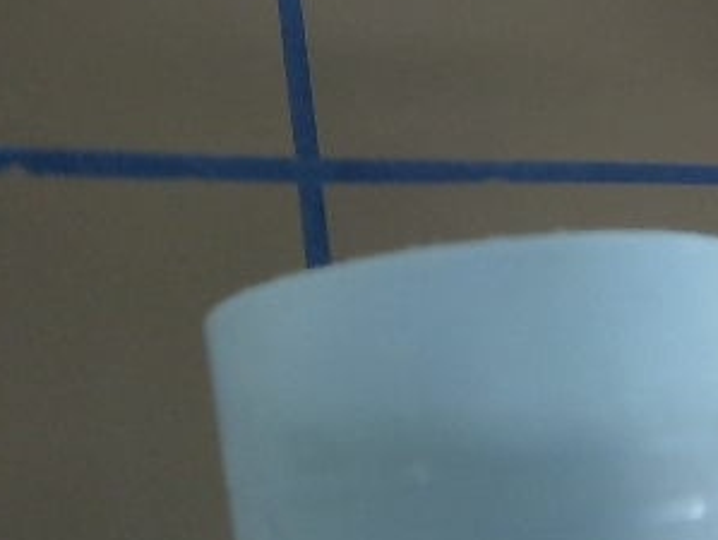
Could you estimate how far the spot at (x=114, y=82) is from the camera, in centimeters? Reply in plain English. Answer: Around 38.0 centimetres.
distance the spot at (x=171, y=178) and the spot at (x=114, y=82)
In centimeters, please. Reply in plain English. Answer: Just about 3.8 centimetres.
From the spot at (x=30, y=274), how far is the spot at (x=178, y=409), in centimeters? Reply in plain English. Answer: It comes to 6.3 centimetres.
Where along the depth axis is the spot at (x=178, y=409), counting from the camera, in centimeters? Reply in plain English. Answer: The depth is 36.6 centimetres.
Give me the depth of the spot at (x=159, y=507). In centimeters, please. Reply in plain English. Answer: The depth is 35.7 centimetres.
What's the camera depth reading for the spot at (x=195, y=303), in centimeters? Reply in plain English. Answer: The depth is 37.7 centimetres.
What is the true 3D distance from the spot at (x=176, y=363) to the spot at (x=195, y=303), in centimeters? Reply in plain English. Answer: Around 2.1 centimetres.
